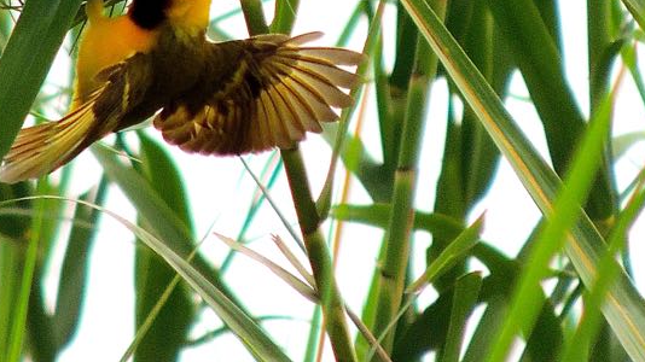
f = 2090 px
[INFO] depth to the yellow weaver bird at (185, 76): 75 cm
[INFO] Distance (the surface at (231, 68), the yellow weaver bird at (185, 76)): 2 cm
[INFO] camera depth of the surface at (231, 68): 76 cm
